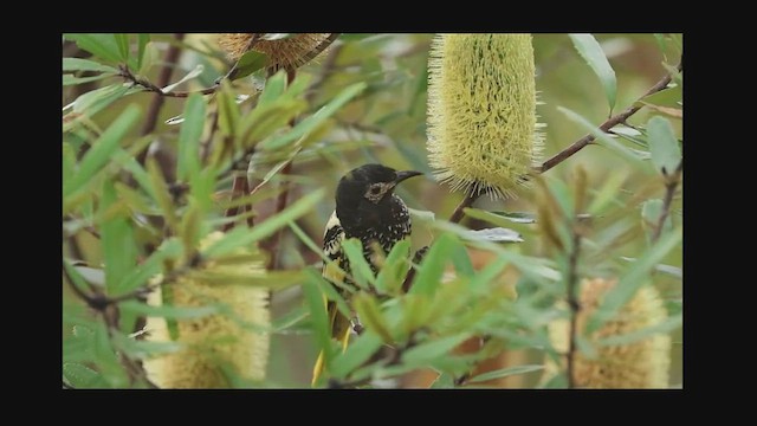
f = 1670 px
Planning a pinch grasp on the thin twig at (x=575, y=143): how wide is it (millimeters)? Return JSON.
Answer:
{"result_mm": 5}
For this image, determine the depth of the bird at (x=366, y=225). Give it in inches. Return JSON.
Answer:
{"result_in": 38.8}
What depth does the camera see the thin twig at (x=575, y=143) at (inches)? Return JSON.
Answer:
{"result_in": 37.2}
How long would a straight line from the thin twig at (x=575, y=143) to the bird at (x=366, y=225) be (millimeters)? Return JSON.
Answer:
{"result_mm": 134}
